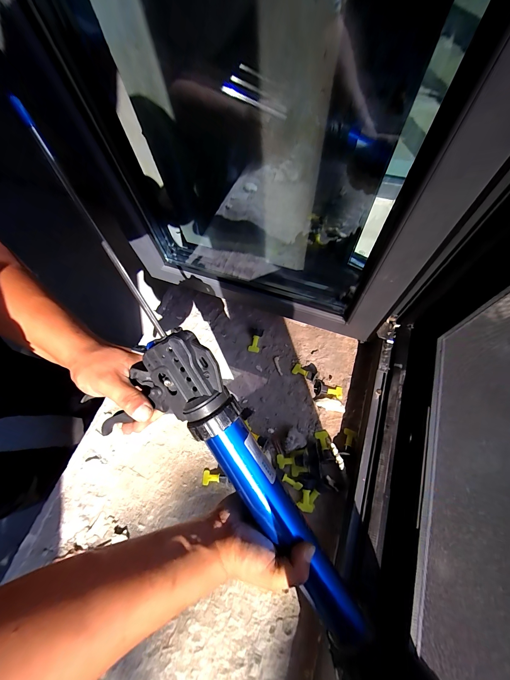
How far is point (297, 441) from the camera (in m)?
0.54
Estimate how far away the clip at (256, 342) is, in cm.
66.4
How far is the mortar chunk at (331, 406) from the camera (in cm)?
58.9
